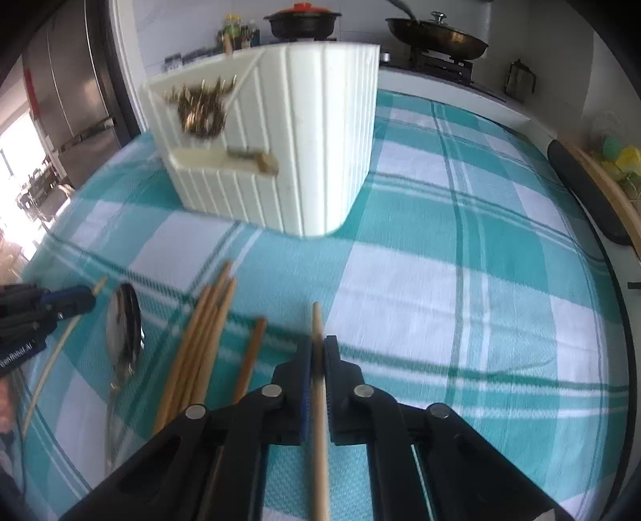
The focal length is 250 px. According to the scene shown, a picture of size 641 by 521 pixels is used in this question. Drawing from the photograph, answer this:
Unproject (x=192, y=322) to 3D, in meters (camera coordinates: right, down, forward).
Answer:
(-0.074, 0.027, 0.134)

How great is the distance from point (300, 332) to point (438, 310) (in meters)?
0.084

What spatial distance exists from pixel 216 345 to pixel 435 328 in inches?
5.00

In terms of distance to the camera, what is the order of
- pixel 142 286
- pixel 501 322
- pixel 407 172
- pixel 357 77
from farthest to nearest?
pixel 407 172, pixel 142 286, pixel 501 322, pixel 357 77

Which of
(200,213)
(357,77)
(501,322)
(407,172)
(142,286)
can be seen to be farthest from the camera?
(407,172)

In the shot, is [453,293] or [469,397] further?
[453,293]

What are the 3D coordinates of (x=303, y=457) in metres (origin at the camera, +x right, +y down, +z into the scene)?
(-0.006, 0.087, 0.096)

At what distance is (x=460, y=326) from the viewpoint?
130 mm

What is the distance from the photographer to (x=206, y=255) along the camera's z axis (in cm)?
16.8

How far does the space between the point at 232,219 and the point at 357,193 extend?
0.102 meters

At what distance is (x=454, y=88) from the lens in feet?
1.117

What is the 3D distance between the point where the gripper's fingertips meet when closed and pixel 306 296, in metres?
0.031

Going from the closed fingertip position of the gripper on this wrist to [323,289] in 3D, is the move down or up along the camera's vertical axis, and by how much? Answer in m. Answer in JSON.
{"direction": "up", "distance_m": 0.029}

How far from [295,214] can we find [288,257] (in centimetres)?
2.9

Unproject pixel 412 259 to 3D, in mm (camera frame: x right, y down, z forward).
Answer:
(66, -12, 159)

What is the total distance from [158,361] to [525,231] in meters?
0.323

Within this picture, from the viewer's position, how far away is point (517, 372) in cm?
10.8

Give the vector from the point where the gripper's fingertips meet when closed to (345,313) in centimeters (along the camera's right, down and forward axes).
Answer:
(1.6, -1.6, 1.0)

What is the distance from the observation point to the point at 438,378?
11.4 cm

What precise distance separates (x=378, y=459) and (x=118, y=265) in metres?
0.232

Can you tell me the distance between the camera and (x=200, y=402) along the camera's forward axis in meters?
0.108

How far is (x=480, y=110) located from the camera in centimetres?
35.1

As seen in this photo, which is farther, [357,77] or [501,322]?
[501,322]

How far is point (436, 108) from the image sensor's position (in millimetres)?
358

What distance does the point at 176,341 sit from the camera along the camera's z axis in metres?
0.130

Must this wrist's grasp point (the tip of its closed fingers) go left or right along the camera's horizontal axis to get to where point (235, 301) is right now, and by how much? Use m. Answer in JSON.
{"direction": "left", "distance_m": 0.051}

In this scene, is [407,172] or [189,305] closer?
[189,305]
